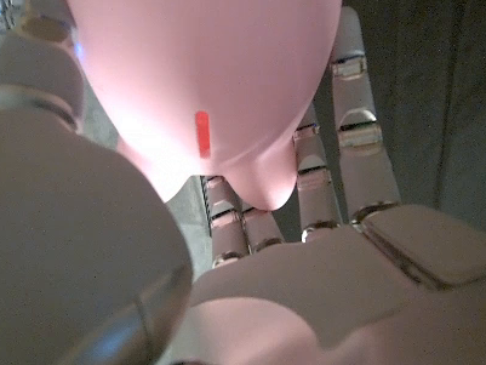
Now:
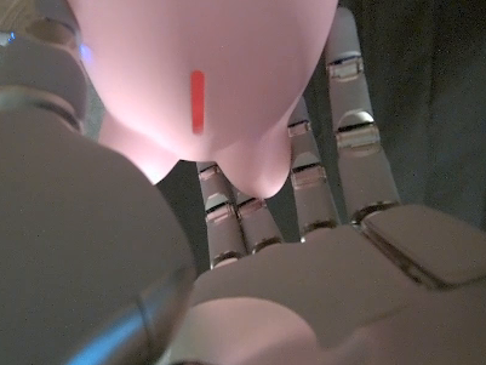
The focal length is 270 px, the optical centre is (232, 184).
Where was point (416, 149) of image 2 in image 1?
out of view
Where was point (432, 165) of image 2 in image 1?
out of view
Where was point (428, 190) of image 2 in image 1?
out of view
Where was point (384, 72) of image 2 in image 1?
out of view
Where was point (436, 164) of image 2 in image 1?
out of view
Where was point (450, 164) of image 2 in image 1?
out of view
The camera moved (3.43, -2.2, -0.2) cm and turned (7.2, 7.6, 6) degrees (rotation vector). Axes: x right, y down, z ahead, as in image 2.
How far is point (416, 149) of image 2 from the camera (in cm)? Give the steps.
In image 1: out of view, so can't triangulate
Depth by eye ≈ 49.2 cm
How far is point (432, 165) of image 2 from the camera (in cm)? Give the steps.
In image 1: out of view, so can't triangulate
Depth by eye ≈ 48.6 cm
